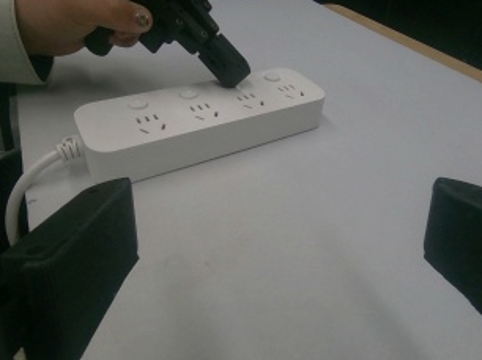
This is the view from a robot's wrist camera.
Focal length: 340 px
What is the real-world size of the power strip at (152, 132) at its longest? No need to be exact.
approx. 0.19 m
How far is the round button at (273, 77) away from the power strip at (152, 132)? No need to be exact.
approx. 0.14 m
